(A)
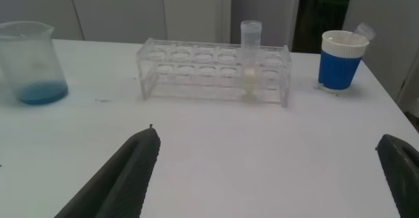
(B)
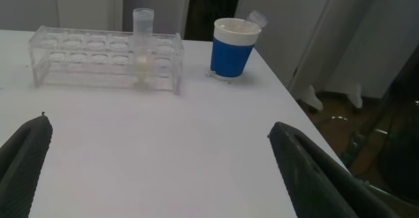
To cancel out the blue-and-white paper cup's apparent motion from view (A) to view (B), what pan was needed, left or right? Left.
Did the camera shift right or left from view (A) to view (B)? Right.
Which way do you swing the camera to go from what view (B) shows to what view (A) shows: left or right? Left.
